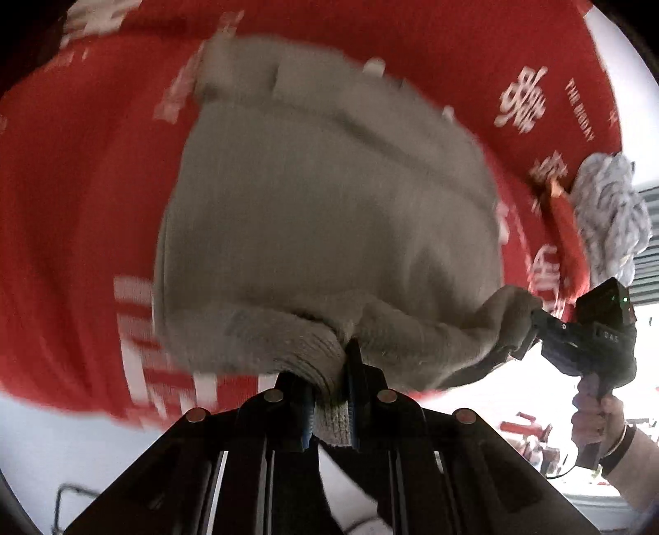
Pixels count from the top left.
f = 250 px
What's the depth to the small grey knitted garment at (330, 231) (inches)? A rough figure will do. around 7 inches
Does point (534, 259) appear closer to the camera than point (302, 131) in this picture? no
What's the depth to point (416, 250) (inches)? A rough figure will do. around 9 inches
